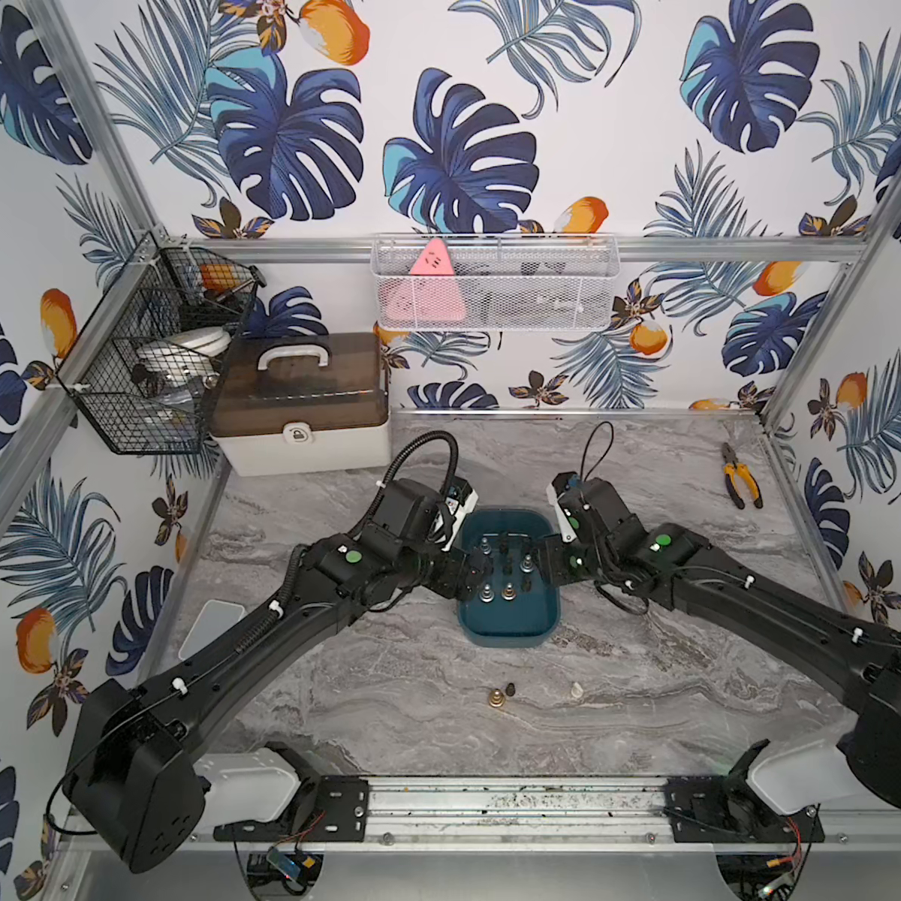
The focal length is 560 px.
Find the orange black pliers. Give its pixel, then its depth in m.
(734, 471), 1.134 m
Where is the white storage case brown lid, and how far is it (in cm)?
(296, 402), 104.1 cm
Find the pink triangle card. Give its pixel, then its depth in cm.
(429, 293), 88.9 cm
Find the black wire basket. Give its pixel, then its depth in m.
(143, 369), 0.853 m
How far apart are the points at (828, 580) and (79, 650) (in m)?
1.223
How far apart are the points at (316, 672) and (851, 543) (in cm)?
96.3
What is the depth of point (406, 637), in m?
0.918
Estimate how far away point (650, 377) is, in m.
1.206
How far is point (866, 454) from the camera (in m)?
0.971
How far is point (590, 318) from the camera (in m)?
0.928
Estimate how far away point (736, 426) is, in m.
1.225
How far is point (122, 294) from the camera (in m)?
0.847
